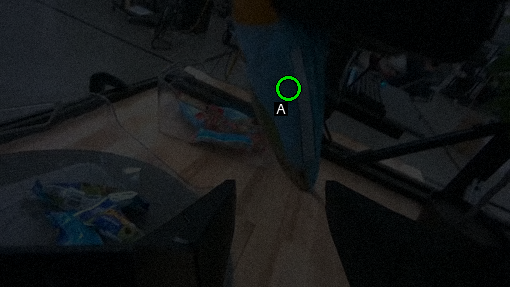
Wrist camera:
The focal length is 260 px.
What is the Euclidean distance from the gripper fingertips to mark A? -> 4.7 cm.
